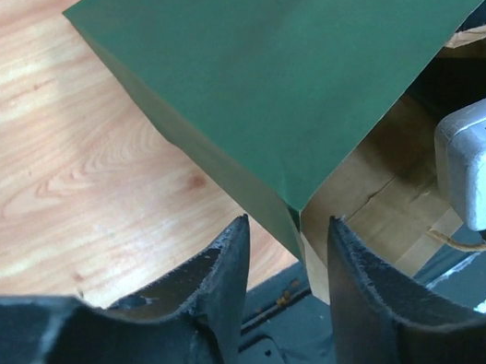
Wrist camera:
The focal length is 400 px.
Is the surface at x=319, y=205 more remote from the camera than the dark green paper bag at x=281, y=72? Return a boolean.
true

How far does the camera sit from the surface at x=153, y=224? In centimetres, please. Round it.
roughly 38 cm

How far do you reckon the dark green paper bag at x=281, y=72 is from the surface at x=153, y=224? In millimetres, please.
roughly 261 mm

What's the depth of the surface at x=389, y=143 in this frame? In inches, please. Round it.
roughly 9 in

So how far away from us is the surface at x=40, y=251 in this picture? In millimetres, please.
roughly 364 mm

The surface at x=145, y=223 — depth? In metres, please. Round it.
roughly 0.38 m

